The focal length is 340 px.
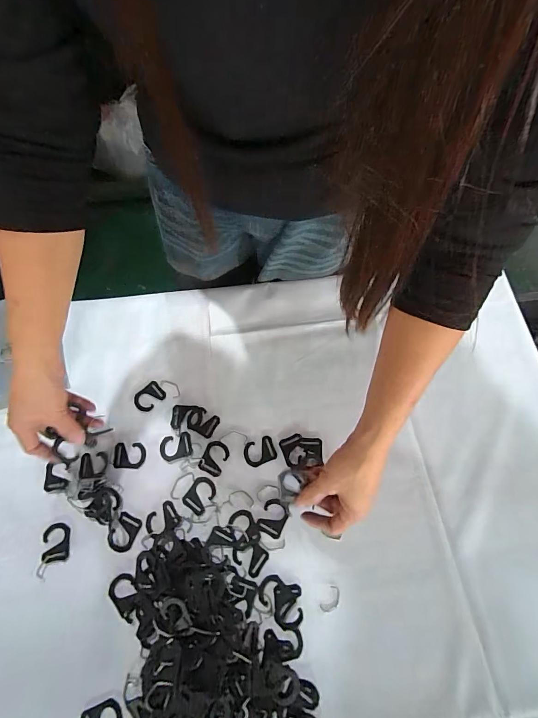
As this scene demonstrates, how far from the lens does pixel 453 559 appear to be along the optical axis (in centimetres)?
45.5

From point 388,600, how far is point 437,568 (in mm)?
74

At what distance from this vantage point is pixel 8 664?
0.42m

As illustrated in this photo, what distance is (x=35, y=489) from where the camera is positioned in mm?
474

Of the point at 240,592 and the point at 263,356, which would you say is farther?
the point at 263,356

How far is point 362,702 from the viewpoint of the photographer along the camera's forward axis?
0.41 m

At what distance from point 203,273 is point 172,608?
18.00 inches

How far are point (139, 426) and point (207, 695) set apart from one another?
0.31 m

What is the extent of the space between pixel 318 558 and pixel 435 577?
0.15 m

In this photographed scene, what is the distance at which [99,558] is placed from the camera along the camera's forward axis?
44.9 cm

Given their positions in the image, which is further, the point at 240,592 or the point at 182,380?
the point at 182,380

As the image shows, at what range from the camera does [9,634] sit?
426 millimetres

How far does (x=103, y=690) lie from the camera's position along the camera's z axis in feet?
1.35

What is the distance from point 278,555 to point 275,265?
16.10 inches

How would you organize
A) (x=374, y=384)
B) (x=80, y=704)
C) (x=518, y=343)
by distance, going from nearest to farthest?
(x=374, y=384) < (x=80, y=704) < (x=518, y=343)

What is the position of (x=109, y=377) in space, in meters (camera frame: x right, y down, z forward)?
(-0.247, 0.028, 0.525)

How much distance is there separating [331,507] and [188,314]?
1.149 feet

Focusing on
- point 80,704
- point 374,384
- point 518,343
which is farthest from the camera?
point 518,343

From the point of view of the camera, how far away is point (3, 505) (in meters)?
0.47

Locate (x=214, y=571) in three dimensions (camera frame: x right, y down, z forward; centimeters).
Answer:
(-6.8, 26.0, 43.2)

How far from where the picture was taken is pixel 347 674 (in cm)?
41.9

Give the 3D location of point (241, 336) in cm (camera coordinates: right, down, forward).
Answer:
(-4.5, -3.8, 54.7)

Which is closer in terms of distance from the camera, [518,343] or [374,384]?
[374,384]
